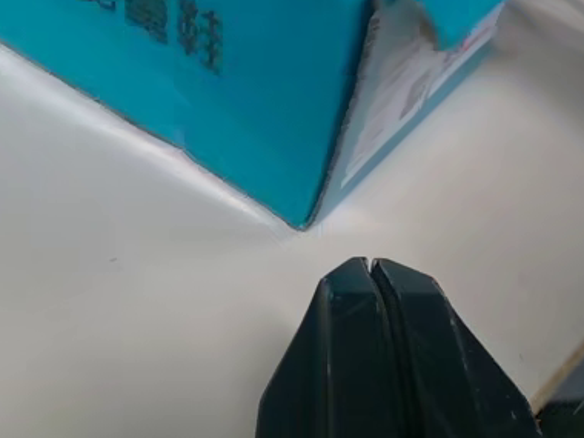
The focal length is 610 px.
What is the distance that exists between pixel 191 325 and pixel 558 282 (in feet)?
0.361

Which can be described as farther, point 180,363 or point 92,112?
point 92,112

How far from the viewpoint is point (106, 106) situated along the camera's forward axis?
0.634 ft

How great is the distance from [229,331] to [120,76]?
3.22 inches

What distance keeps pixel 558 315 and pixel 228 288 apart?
95mm

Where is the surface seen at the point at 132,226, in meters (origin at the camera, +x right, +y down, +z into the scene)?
(-0.043, 0.002, 0.167)

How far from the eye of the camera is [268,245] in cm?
17.1

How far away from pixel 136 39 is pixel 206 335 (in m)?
0.081

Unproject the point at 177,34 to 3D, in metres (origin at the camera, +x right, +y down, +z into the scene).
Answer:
(-0.028, -0.046, 0.155)

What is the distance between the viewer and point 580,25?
274 millimetres

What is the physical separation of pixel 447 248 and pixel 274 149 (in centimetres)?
6.1

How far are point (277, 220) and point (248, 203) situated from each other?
0.033 feet

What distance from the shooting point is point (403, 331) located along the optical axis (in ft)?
0.231

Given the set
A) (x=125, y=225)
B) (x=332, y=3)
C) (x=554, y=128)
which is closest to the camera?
(x=332, y=3)

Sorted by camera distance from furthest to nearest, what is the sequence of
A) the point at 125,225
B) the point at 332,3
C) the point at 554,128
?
the point at 554,128
the point at 125,225
the point at 332,3

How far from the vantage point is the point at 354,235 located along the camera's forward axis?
0.178 metres

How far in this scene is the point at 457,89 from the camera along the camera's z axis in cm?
23.3

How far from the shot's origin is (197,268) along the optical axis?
0.163 metres

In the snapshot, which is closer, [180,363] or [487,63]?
[180,363]

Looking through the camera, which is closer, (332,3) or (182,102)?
(332,3)

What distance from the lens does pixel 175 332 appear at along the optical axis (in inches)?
5.89

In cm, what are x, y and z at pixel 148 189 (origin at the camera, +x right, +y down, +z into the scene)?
(-4.1, -0.8, 17.6)

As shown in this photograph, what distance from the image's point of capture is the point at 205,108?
0.549ft
